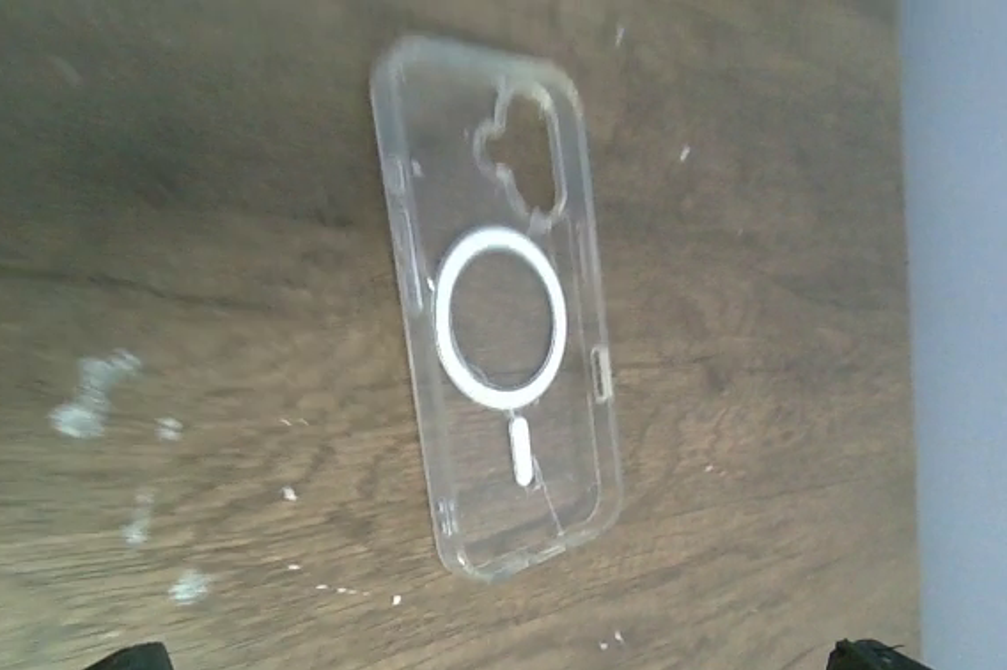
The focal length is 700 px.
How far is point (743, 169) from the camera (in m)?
0.321
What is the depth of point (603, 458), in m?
0.253
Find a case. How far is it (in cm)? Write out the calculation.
Position in the image: (497, 275)
Endpoints: (468, 47), (542, 561)
Apparent span = √((542 − 468)² + (561 − 47)²) = 519 px
True span ≈ 16.4 cm
Distance from the camera = focal length × true span / apparent span = 700 × 16.4 / 519 = 22.1 cm
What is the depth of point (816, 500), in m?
0.372
